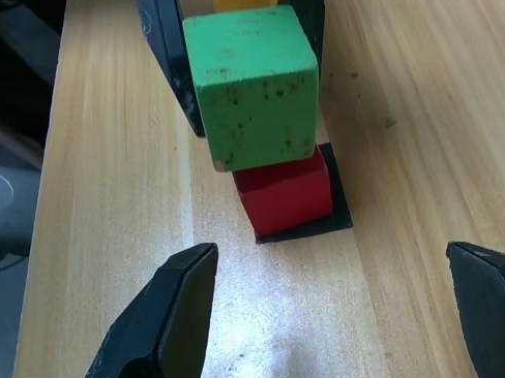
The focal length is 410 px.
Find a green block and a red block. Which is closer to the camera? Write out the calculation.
Green block: pixel (253, 61), depth: about 12.8 cm
Red block: pixel (286, 195), depth: about 17.3 cm
Compare the depths: 12.8 < 17.3
Closer: green block
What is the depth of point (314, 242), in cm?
19.3
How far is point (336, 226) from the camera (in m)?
0.20
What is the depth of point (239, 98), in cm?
12.9
